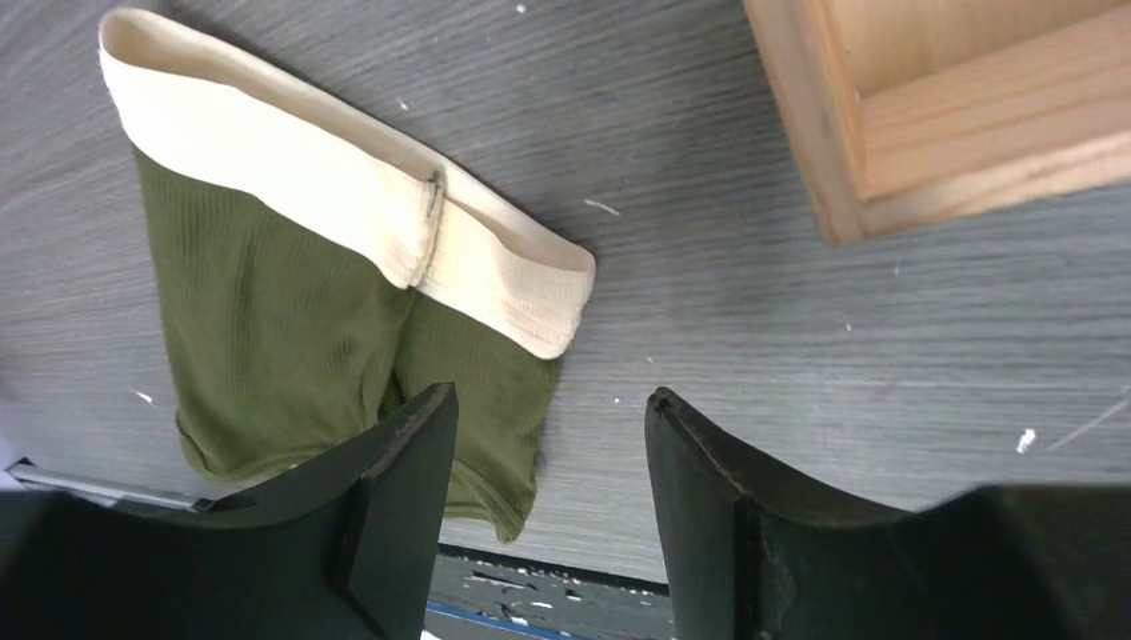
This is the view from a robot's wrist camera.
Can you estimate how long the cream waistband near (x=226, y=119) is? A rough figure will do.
approximately 14 cm
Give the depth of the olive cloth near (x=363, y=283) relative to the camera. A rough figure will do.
approximately 19 cm
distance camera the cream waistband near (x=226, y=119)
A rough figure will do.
approximately 16 cm
